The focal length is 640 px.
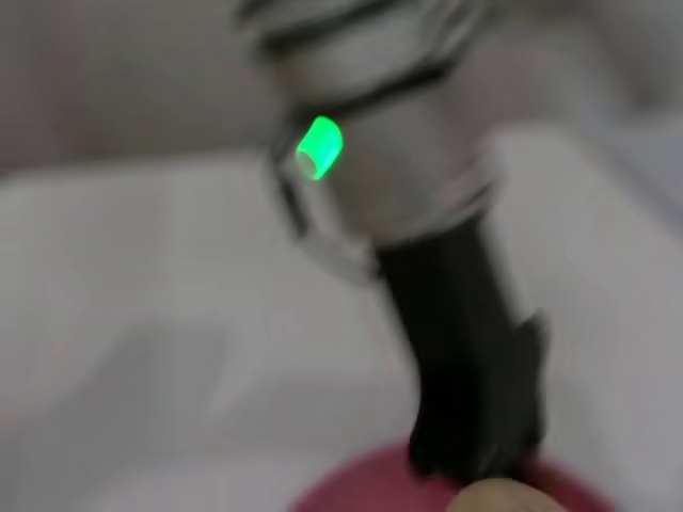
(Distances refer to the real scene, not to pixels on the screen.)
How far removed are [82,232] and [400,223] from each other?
16.13 inches

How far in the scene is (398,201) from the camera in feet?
0.77

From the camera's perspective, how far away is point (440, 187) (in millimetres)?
235

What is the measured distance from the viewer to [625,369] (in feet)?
1.44

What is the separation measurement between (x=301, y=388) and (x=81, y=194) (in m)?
0.32

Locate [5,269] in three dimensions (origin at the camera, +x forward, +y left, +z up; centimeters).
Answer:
(52.3, 27.5, -0.9)

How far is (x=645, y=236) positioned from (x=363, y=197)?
40.5cm

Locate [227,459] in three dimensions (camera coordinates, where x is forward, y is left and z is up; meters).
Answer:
(0.383, 0.071, -0.119)

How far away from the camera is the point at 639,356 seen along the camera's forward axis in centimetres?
44.7

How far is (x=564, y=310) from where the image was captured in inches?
19.04

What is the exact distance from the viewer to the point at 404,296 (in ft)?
0.84

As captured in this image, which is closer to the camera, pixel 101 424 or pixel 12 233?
pixel 101 424

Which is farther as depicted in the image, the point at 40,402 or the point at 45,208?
the point at 45,208

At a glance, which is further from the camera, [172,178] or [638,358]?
[172,178]

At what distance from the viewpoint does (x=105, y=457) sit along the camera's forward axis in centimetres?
38.6

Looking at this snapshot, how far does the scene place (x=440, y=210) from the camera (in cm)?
23.8

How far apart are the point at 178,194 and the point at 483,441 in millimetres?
427

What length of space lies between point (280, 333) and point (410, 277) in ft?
0.76

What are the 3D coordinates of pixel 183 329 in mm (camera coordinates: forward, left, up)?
(470, 120, -52)

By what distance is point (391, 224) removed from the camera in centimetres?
24.0

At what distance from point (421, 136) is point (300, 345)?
259 mm
